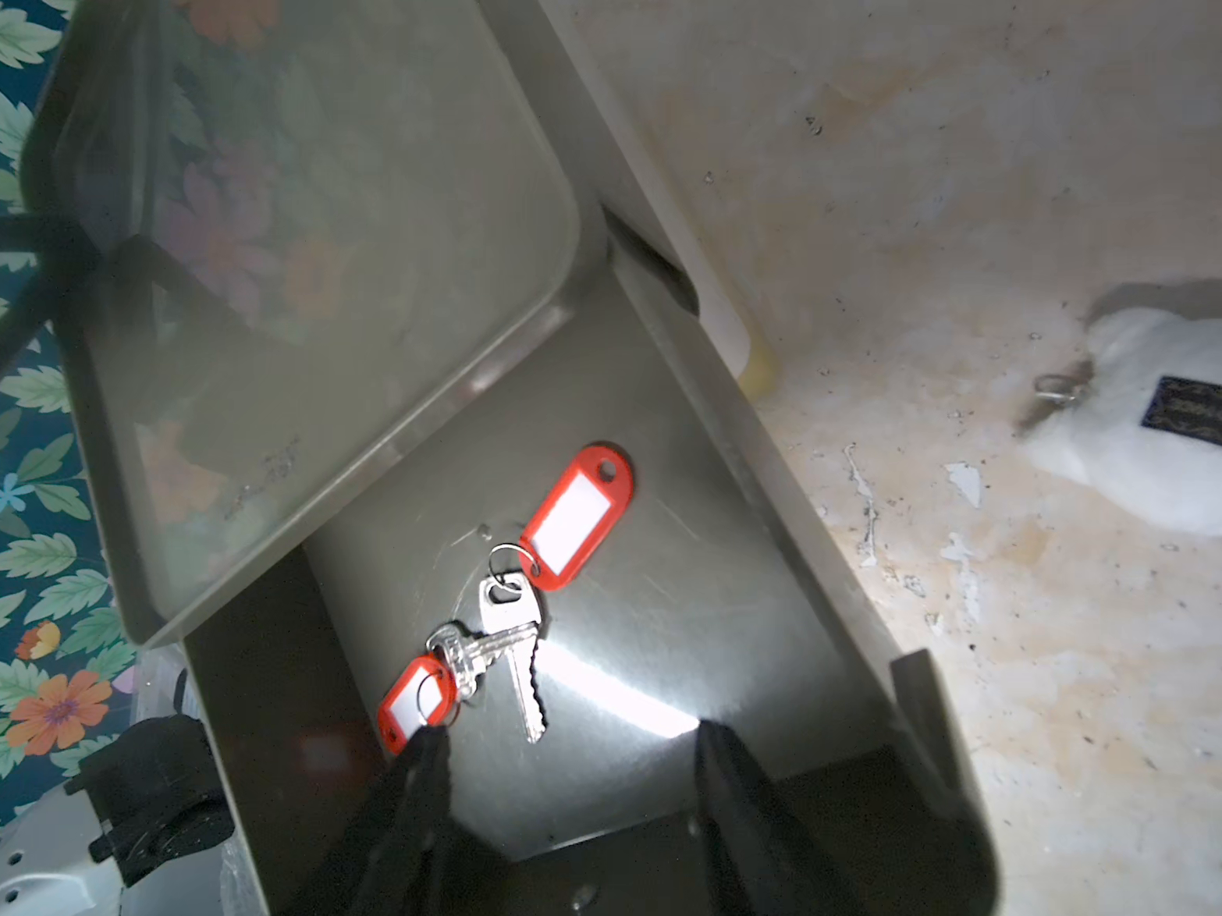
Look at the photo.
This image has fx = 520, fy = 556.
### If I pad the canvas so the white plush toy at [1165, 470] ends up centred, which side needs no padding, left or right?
left

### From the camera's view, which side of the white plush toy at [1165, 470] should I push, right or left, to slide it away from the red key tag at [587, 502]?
left

